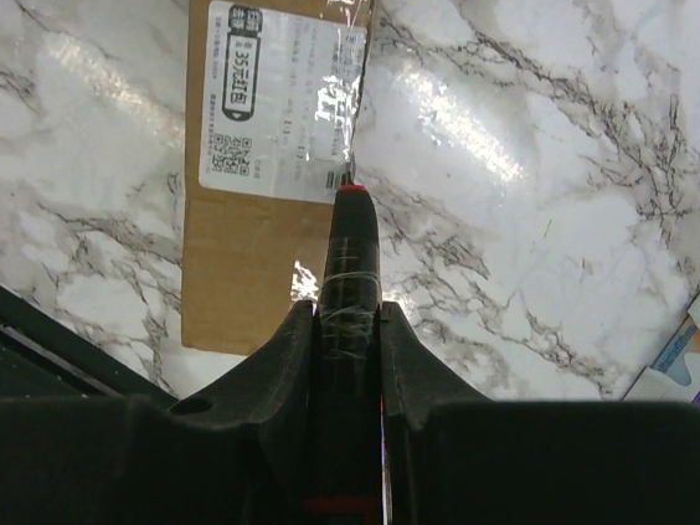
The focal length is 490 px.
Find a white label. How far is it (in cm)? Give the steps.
Position in the image: (283, 73)
Edges: (267, 195), (288, 14)
Size in the image = √((288 - 267)² + (195 - 14)²) = 182 px
Physical size ≈ 7.5 cm
Distance from the camera = focal length · physical size / size in the image = 490 · 7.5 / 182 = 20.2 cm
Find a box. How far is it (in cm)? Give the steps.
Position in the image: (281, 14)
Edges: (186, 144), (349, 152)
Size in the image = √((349 - 186)² + (152 - 144)²) = 163 px
Physical size ≈ 6.9 cm
Distance from the camera = focal length · physical size / size in the image = 490 · 6.9 / 163 = 20.7 cm
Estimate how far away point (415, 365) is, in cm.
9.3
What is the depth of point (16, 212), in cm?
28.5
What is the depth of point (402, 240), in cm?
30.9
